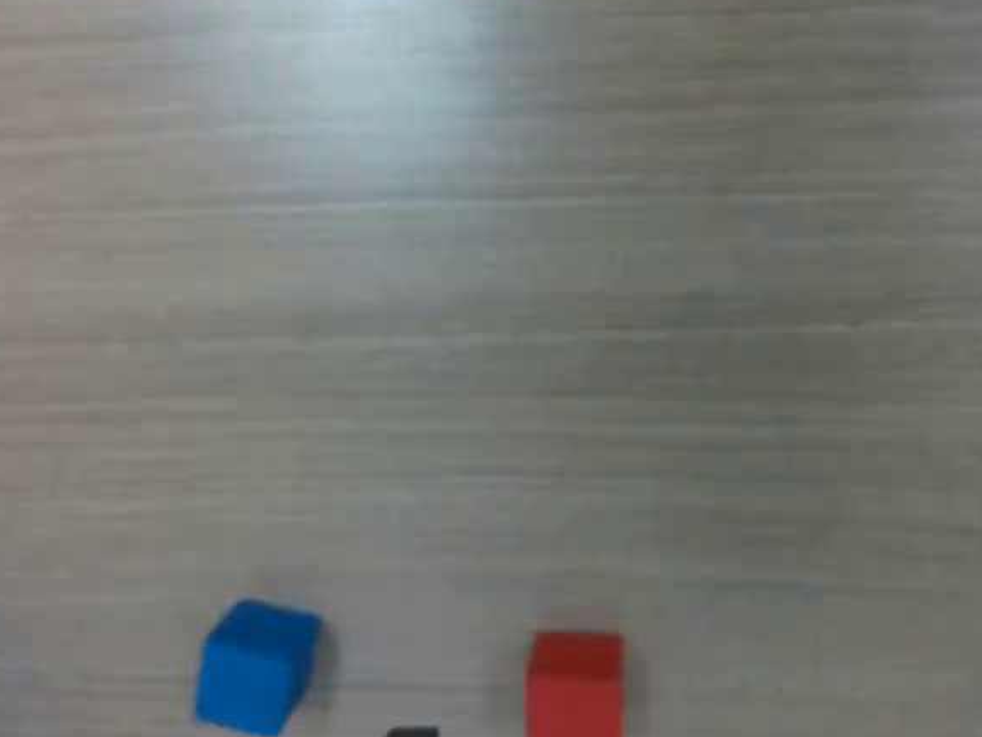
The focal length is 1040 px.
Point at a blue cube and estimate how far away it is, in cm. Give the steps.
Pixel: (256, 664)
Edge pixels: (241, 731), (270, 604)
Size in the image = sqrt((270 - 241)^2 + (731 - 604)^2) = 130 px
Actual size: about 3.6 cm
Distance = focal length * actual size / size in the image = 1040 * 3.6 / 130 = 28.8 cm
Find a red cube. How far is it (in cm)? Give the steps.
Pixel: (575, 696)
Edge pixels: (525, 697), (623, 697)
Size in the image = 623 - 525 = 98 px
Actual size: about 2.6 cm
Distance = focal length * actual size / size in the image = 1040 * 2.6 / 98 = 27.6 cm
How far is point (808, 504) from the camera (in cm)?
28.6
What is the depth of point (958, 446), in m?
0.277
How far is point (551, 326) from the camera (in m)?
0.284
